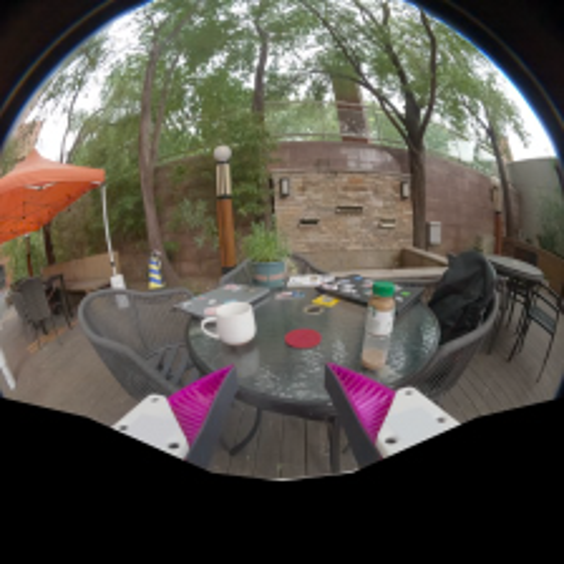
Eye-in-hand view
> Checking: how far is the bottle at (381, 323) from my camera right now in meters? Just the number.
0.35
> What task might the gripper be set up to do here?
Probably moving tabletop items
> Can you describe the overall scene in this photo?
A gripper with two jaws is held up to a patio table on an outdoor deck, with woven chairs around it. Several items sit on the tabletop, and behind it are trees, a wall with a stone panel and an orange canopy off to the left.
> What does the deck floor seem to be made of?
It seems to be made of wooden planks.
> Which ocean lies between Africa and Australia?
The Indian Ocean
